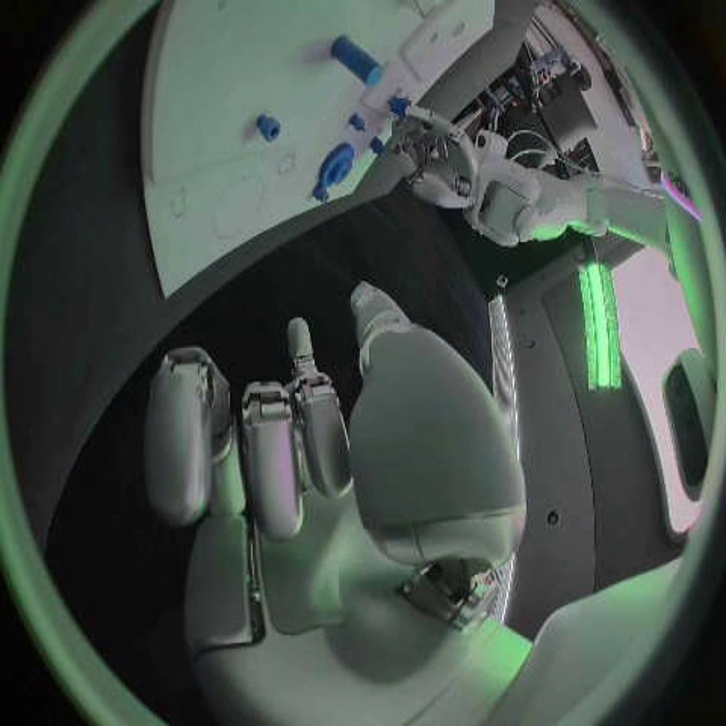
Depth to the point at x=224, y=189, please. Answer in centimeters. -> Around 12.9 cm.
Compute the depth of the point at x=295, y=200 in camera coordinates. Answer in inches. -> Around 9.5 in.
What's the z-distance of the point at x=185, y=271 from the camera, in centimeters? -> Around 15.1 cm.
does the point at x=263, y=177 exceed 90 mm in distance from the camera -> Yes.
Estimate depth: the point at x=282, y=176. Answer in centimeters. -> Around 17.9 cm.
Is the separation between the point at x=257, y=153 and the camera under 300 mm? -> Yes.
